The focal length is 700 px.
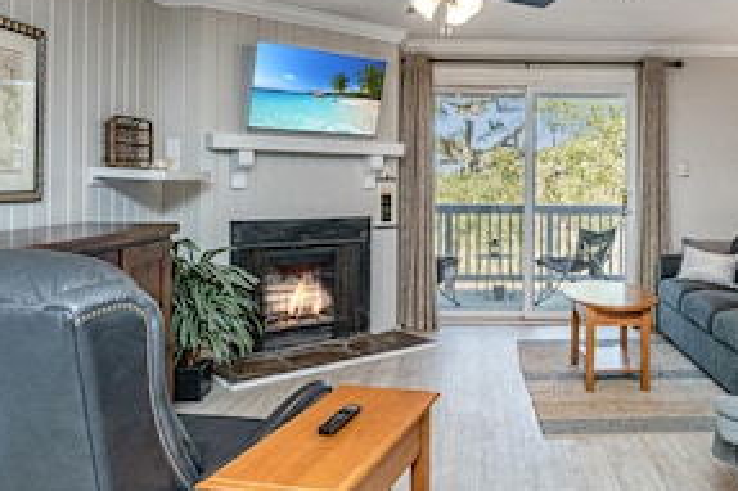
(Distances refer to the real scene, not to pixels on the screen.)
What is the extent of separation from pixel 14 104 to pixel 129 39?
1.13 metres

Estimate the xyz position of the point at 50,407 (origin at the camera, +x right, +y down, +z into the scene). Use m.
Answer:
(-0.47, 0.24, 1.22)

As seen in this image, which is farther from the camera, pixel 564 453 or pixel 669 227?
pixel 669 227

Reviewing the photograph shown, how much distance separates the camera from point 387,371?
4.55 m

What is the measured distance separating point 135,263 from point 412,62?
3032mm

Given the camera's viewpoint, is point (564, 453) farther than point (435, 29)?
No

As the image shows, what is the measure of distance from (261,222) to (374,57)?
4.86 feet

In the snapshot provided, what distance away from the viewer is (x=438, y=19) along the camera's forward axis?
4618mm

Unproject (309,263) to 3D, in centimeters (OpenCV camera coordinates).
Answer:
(-37, 11, 516)

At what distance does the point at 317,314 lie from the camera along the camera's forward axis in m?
5.19

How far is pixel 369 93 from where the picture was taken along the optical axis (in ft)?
16.9

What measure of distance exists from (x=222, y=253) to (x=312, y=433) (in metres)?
3.13

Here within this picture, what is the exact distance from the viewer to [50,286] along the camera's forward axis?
120cm

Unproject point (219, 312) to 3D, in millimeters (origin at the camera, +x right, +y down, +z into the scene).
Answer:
(-788, 354, 4242)

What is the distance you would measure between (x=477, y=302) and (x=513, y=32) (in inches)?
91.3

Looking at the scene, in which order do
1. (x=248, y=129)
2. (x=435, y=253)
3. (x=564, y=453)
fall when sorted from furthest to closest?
1. (x=435, y=253)
2. (x=248, y=129)
3. (x=564, y=453)

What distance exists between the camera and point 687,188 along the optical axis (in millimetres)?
5453

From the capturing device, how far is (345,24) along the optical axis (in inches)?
199

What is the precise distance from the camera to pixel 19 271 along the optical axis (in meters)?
1.22

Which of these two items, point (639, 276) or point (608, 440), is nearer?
point (608, 440)

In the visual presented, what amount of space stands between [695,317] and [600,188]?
5.82 feet

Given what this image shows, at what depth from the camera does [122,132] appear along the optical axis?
4.17m

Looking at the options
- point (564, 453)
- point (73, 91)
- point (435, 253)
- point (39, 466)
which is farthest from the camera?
point (435, 253)
